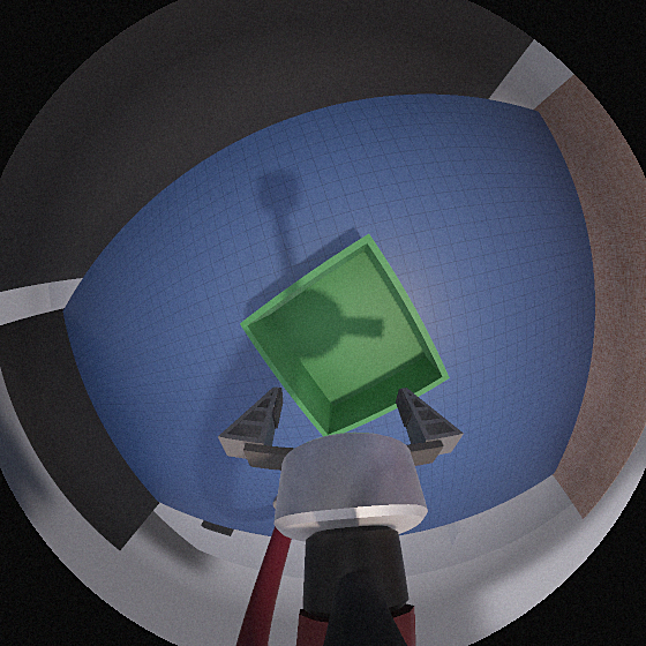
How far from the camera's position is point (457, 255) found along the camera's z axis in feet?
0.845

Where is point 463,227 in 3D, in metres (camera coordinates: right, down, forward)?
(0.198, -0.134, 0.247)

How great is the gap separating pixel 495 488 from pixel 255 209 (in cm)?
81.8

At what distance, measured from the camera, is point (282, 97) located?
0.943 feet

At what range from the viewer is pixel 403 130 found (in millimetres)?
226

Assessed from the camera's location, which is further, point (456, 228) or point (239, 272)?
point (239, 272)

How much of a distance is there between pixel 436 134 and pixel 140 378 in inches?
30.83

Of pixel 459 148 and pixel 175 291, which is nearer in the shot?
pixel 459 148

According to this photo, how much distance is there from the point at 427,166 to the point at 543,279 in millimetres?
271

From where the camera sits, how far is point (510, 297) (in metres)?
0.254

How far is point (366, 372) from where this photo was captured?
1.011 ft

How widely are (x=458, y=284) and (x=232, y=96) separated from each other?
21.25 inches

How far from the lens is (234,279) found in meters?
0.311

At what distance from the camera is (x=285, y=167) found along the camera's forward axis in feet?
0.869

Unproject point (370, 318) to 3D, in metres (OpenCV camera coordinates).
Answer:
(0.064, -0.005, 0.292)

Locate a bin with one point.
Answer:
(346, 340)

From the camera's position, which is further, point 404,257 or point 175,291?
point 175,291

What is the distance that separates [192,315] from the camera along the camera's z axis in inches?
13.24
